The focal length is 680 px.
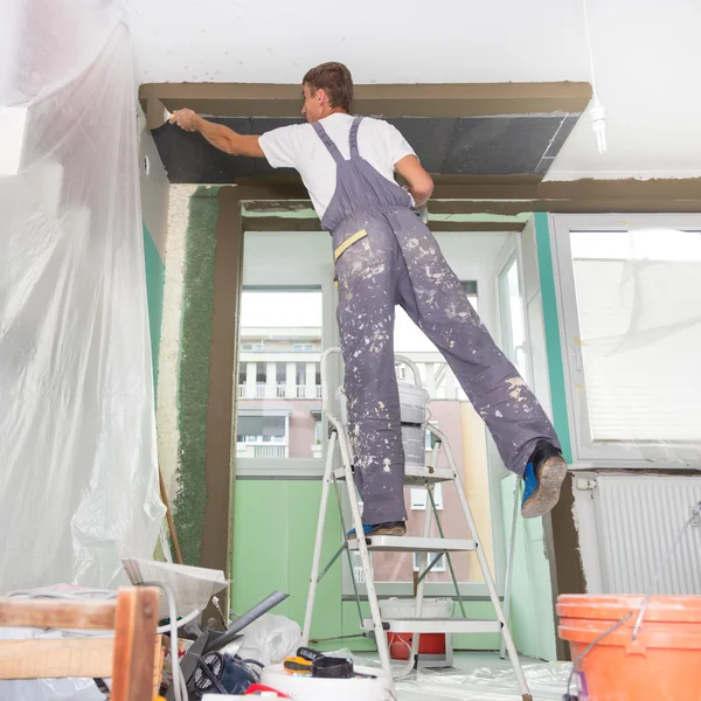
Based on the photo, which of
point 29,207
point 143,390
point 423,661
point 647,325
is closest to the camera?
point 29,207

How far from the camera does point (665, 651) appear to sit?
3.55ft

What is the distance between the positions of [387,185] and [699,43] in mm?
1309

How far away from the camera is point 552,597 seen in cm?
267

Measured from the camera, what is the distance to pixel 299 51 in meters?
2.42

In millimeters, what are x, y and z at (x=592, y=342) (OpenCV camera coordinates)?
(1051, -33, 2953)

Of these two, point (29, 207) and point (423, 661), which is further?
point (423, 661)

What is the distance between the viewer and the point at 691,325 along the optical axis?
2.95m

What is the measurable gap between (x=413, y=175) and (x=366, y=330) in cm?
54

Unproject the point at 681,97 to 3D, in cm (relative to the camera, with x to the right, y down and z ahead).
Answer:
(130, -99, 266)

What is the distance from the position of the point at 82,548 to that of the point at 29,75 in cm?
96

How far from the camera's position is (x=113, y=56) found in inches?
74.9

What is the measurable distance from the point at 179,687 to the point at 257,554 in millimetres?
2065

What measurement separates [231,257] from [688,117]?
1.98 meters

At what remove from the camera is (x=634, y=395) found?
2.88m

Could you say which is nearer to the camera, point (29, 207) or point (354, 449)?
point (29, 207)

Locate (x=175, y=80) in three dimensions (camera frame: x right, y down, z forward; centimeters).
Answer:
(-65, -101, 255)

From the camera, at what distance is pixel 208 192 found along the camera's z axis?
305 centimetres

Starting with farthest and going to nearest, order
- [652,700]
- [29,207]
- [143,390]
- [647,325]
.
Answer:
[647,325] → [143,390] → [29,207] → [652,700]

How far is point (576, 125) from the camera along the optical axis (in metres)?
2.79

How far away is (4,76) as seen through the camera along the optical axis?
1225 millimetres

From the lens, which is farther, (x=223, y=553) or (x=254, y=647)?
(x=223, y=553)

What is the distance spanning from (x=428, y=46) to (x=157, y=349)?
1.56 meters
